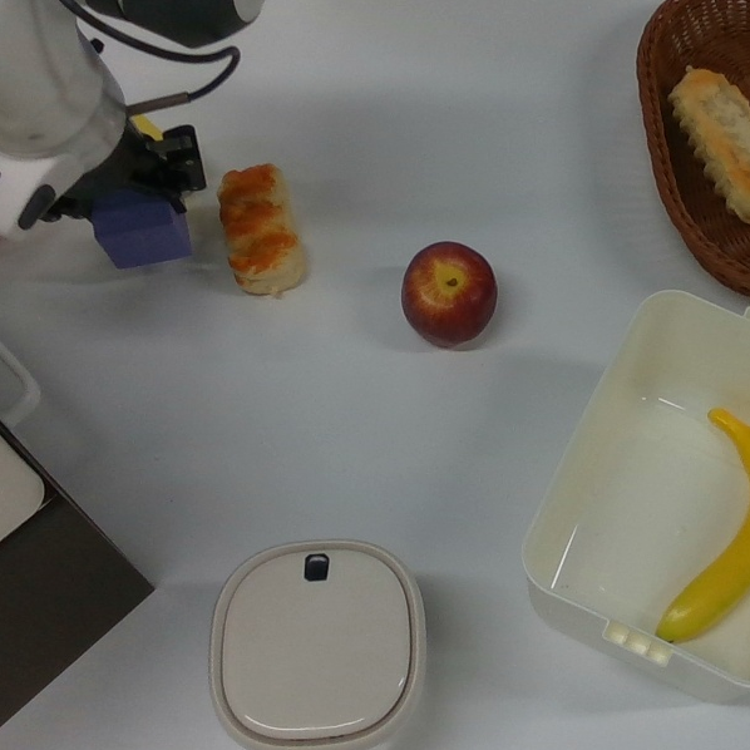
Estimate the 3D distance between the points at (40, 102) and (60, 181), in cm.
8.4
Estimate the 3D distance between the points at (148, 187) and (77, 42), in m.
0.199
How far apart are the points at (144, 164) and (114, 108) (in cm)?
10.2
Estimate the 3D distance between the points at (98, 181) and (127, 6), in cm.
15.6
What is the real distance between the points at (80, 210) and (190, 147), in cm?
10.2
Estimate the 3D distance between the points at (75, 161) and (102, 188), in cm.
7.0
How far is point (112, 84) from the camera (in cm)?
69.2
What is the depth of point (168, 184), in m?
0.843
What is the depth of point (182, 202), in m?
0.887
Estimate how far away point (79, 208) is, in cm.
83.0
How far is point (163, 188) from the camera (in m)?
0.834
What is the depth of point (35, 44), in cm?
58.6
